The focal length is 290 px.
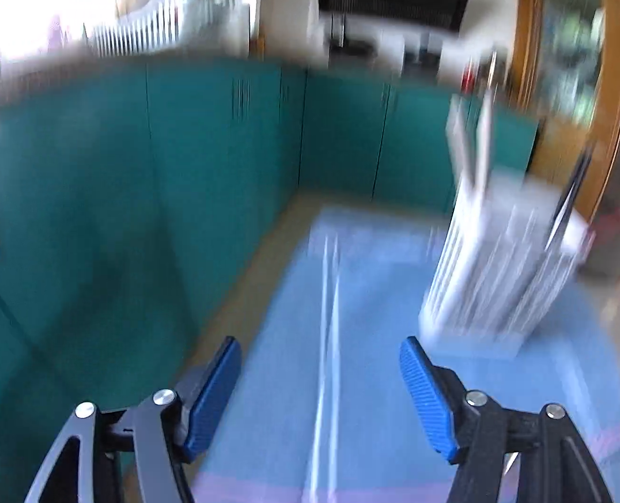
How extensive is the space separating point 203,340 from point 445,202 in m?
1.389

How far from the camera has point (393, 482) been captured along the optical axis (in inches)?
6.47

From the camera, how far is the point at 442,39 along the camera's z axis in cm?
136.0

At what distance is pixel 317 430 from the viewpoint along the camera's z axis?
20.4cm

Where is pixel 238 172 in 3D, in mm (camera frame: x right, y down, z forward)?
(-221, -245, 862)

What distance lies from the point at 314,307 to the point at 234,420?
0.500 ft

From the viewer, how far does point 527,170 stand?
4.155ft

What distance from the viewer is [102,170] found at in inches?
14.20

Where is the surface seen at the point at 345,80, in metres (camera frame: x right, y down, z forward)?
(0.169, -0.854, 1.263)

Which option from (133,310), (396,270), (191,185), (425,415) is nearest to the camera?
(425,415)

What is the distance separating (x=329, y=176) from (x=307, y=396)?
1449 millimetres

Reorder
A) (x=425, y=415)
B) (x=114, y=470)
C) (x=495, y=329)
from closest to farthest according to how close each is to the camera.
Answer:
1. (x=114, y=470)
2. (x=425, y=415)
3. (x=495, y=329)

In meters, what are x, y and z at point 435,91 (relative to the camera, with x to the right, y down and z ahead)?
(0.609, -0.803, 1.183)

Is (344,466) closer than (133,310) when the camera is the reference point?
Yes

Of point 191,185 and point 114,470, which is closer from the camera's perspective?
point 114,470

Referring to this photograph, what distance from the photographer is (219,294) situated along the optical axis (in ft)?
2.964

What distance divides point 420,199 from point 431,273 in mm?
1272

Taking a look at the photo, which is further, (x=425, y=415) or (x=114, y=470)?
(x=425, y=415)

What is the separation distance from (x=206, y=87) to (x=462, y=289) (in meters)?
0.655

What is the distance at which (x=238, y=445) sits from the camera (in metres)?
0.188

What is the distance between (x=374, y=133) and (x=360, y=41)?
553 millimetres

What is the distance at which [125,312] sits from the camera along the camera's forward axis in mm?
469

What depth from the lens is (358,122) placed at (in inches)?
54.01
